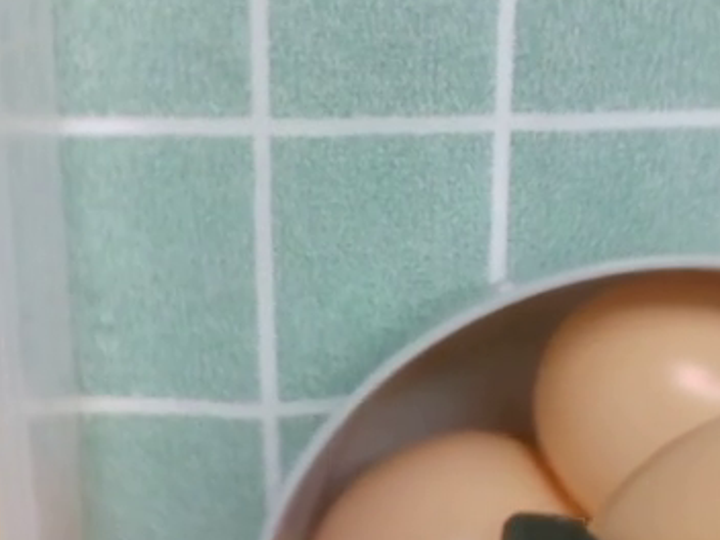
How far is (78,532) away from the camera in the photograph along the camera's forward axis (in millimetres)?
217

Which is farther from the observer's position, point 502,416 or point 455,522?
point 502,416

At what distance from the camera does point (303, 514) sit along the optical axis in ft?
0.656

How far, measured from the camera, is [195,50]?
0.201 metres

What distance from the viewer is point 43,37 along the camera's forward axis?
194mm

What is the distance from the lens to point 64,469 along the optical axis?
208mm

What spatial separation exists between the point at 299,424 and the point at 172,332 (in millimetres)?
27

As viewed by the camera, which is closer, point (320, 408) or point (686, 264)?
point (686, 264)

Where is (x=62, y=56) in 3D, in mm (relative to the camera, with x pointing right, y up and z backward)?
(-48, 34, -203)

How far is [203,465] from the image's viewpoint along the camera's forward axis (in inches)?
8.65

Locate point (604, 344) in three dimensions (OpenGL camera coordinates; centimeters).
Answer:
(3.6, -1.1, -18.2)

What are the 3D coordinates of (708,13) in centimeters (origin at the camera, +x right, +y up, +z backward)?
(5.4, 4.0, -19.8)

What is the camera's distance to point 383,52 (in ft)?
0.657

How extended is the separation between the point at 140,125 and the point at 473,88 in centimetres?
5.4

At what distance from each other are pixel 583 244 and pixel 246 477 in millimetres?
72

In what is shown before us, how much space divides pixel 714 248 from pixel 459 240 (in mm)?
42

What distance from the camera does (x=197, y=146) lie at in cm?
20.5

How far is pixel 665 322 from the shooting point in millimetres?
180

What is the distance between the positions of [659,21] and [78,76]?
9.2cm

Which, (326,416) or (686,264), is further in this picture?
(326,416)
